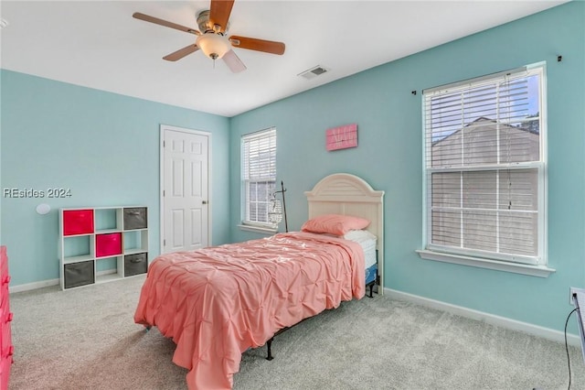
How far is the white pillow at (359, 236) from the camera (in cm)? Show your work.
Endpoints: (342, 236), (376, 236)
Real span ≈ 36.5 cm
Apparent span = 376 - 342 = 34 px
Focal length ≈ 280 px
Depth = focal length × real span / apparent span = 280 × 36.5 / 34 = 300.6 cm
